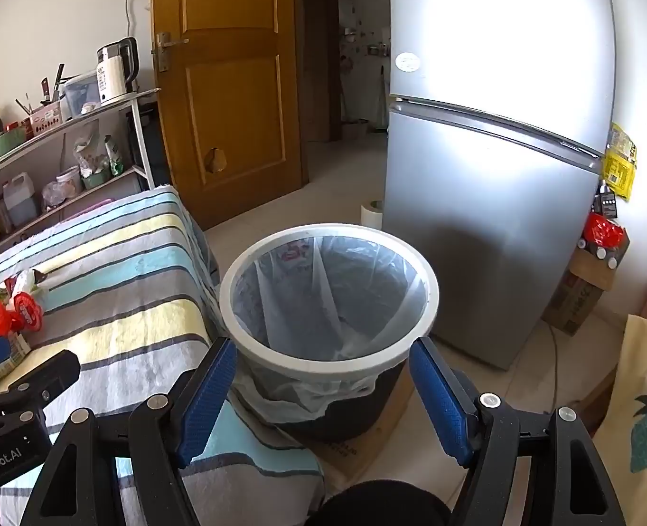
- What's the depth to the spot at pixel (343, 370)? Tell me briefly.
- Depth: 22.6 centimeters.
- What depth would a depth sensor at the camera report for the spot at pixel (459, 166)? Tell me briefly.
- I'd say 53.0 centimeters.
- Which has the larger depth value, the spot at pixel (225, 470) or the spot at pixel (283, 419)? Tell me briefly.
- I'd go with the spot at pixel (283, 419).
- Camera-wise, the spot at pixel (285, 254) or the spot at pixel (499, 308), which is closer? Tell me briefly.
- the spot at pixel (285, 254)
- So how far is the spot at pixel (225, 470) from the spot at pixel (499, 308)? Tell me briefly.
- Roughly 67.2 centimeters.
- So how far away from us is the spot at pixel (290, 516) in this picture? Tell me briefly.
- The depth is 12.9 centimeters.
